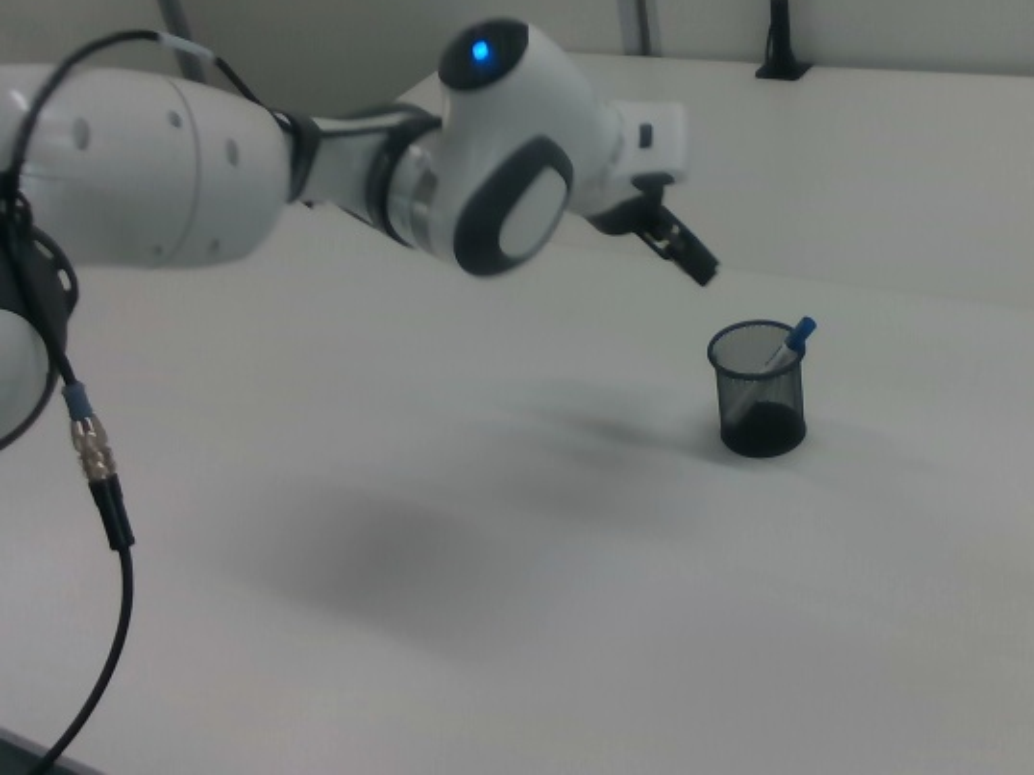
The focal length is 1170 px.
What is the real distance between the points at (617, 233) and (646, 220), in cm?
2.7
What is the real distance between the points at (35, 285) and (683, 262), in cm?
55.0
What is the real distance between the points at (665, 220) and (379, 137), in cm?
25.5
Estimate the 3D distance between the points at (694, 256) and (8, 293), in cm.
58.0
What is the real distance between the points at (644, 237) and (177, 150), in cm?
47.0
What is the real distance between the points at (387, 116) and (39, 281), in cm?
37.6
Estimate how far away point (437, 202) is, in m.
0.816
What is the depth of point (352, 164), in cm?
85.6
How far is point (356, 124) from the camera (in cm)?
86.0
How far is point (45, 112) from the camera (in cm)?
57.1
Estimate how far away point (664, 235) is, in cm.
98.5
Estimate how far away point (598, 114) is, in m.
0.872
